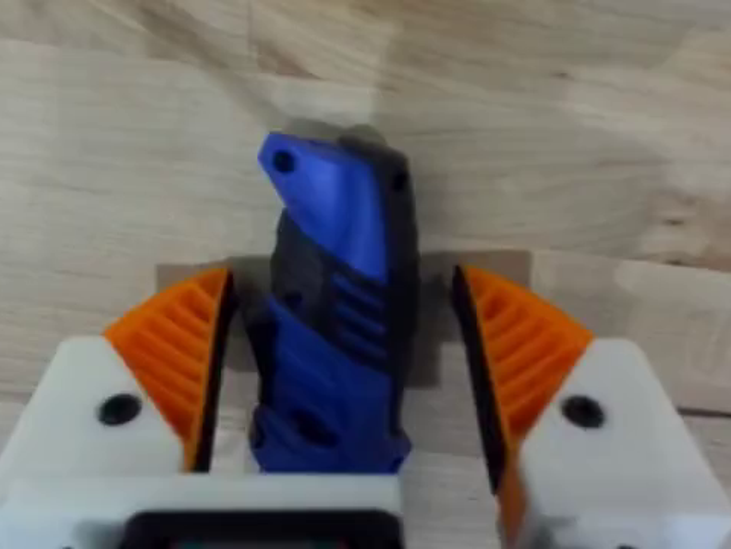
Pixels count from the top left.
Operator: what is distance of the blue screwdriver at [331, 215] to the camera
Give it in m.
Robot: 0.173
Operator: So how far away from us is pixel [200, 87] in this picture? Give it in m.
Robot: 0.180
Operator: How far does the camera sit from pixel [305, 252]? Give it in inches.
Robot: 6.6
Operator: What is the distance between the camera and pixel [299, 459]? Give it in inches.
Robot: 7.9
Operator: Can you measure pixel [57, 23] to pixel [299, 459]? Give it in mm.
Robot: 168
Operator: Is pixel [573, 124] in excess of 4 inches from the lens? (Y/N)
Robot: Y.
